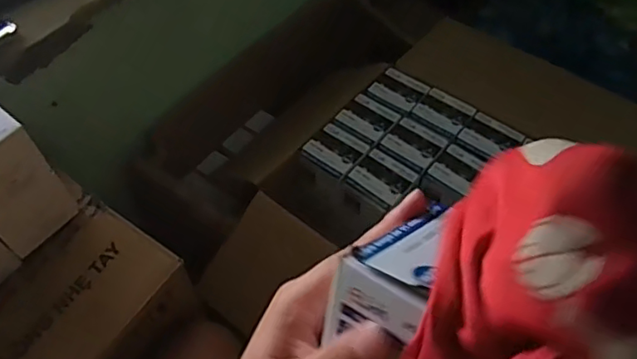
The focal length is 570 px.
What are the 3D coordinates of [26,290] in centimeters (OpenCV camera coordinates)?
(-31.7, 12.0, 61.2)

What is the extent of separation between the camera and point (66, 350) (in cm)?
57.6

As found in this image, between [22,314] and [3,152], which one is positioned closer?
[3,152]

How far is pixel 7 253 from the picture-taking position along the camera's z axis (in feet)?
1.96

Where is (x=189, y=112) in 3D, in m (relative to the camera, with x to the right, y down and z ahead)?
(-0.216, -0.112, 0.944)

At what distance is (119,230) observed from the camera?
0.65 metres

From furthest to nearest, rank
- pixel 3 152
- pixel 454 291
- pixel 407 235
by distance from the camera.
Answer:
1. pixel 3 152
2. pixel 407 235
3. pixel 454 291

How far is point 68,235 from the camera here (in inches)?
25.43

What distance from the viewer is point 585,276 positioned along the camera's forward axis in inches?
6.76

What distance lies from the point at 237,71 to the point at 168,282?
482 millimetres

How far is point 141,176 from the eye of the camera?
901 millimetres

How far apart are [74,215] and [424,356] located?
1.765ft

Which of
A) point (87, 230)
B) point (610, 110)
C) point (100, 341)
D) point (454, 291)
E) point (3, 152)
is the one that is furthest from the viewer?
point (610, 110)

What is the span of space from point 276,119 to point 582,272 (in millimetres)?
865

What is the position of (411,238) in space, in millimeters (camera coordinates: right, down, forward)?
(44, 28, 277)

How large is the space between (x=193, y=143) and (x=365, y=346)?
78.4cm

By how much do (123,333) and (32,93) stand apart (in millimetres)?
323

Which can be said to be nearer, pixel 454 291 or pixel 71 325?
pixel 454 291

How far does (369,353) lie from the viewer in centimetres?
25.4

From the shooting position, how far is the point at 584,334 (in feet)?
0.56

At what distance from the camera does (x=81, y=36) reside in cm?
71.0

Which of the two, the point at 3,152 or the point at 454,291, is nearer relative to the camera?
the point at 454,291

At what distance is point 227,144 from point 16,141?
0.60 metres
